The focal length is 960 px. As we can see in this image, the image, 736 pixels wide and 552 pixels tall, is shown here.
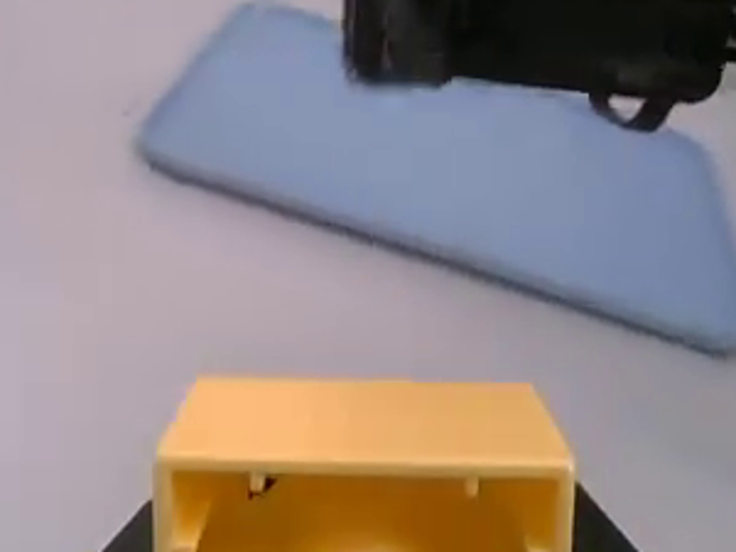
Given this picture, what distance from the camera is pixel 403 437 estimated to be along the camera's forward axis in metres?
0.082

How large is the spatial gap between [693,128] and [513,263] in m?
0.346

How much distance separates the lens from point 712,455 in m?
0.487

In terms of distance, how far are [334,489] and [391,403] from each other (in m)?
0.013

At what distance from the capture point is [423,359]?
48.0 centimetres

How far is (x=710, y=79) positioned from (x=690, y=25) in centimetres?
1.1

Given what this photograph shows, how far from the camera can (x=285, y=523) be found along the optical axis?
0.080 m

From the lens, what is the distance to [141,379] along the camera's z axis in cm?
41.6

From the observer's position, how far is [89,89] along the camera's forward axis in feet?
1.945

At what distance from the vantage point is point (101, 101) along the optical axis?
586 mm

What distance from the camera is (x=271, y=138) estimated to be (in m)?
0.595

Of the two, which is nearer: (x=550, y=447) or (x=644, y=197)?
(x=550, y=447)

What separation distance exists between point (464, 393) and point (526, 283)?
46.4cm

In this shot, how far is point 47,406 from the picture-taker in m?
0.391

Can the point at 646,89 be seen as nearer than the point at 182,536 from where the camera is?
No

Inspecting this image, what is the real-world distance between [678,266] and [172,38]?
1.259ft

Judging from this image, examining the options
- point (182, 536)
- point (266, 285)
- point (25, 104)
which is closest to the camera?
point (182, 536)

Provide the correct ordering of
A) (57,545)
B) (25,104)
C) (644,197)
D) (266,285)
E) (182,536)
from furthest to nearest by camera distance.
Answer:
(644,197) → (25,104) → (266,285) → (57,545) → (182,536)

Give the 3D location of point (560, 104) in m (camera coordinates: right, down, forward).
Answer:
(0.154, -0.138, 0.763)

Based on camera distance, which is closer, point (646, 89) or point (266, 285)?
point (646, 89)

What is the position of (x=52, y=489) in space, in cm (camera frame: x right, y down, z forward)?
(-11.7, 7.9, 36.1)

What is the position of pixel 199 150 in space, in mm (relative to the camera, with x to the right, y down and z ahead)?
(-99, -74, 559)
